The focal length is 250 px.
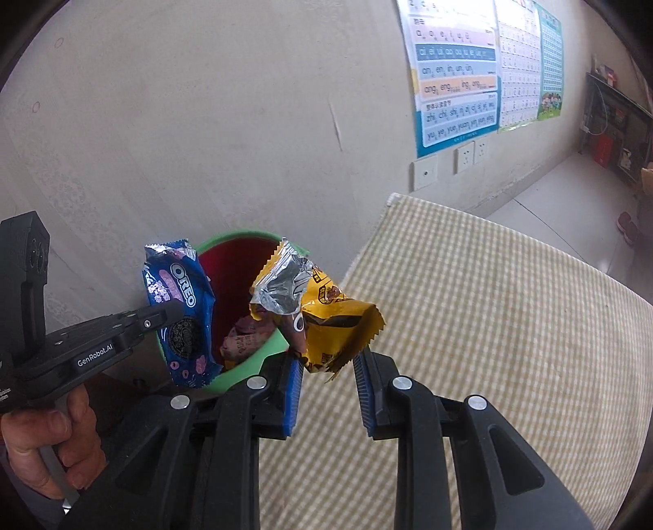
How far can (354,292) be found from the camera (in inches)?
11.58

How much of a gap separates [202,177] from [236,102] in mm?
137

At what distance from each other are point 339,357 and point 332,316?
18 millimetres

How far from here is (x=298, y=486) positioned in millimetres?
178

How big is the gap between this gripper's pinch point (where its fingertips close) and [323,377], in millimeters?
134

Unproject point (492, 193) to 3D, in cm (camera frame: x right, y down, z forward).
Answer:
(66.1, -32.4, 80.3)

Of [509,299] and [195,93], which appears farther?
[195,93]

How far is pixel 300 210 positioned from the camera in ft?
1.64

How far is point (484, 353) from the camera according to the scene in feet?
0.70

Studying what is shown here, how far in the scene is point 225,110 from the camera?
0.30 m

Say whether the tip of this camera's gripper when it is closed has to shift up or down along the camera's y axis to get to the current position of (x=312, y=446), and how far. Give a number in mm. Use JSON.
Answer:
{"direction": "down", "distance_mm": 131}

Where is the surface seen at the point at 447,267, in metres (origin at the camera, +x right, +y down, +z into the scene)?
(0.148, -0.009, 0.281)

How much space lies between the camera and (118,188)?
0.29m

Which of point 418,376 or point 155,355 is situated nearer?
point 418,376

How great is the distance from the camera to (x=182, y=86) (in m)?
0.24

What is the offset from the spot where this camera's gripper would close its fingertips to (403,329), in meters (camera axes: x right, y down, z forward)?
(0.080, 0.021, 0.125)

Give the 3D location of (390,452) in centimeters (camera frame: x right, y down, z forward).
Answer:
(5.9, 16.4, 18.3)

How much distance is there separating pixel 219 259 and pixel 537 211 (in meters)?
1.25

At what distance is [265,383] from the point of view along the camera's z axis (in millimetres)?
75

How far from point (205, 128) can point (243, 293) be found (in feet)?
1.01

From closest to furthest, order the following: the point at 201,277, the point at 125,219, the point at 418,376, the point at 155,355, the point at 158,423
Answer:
the point at 158,423 → the point at 201,277 → the point at 418,376 → the point at 125,219 → the point at 155,355

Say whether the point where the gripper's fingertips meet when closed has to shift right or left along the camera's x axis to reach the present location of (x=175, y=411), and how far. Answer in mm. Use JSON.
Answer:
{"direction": "left", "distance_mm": 45}

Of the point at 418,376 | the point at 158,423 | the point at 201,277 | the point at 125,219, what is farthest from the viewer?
the point at 125,219

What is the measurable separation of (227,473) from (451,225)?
0.36 metres

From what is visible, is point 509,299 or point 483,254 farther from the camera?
point 483,254

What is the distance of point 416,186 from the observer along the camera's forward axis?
0.60 m

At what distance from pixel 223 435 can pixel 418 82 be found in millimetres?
599
